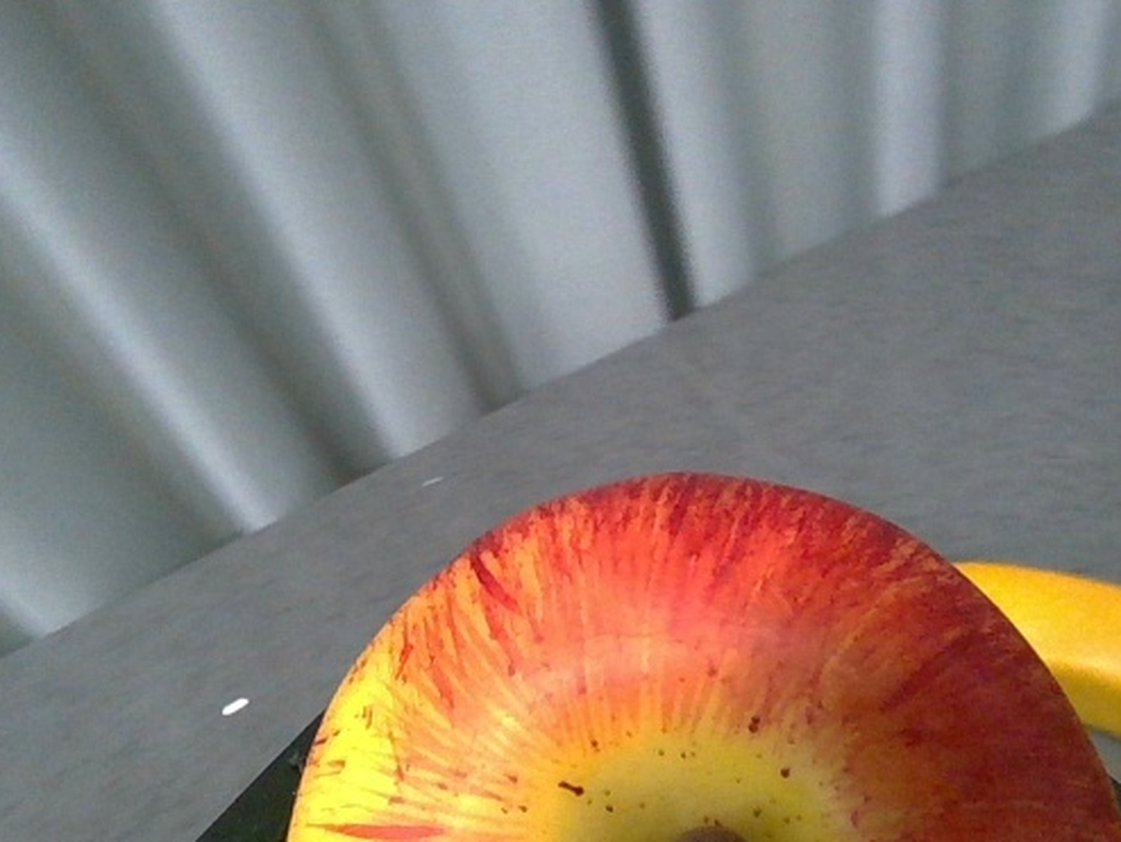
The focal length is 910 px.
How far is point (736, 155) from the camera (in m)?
0.435
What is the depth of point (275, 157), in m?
0.352
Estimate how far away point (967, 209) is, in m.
0.469
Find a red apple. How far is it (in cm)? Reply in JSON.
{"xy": [718, 788], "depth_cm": 6.5}
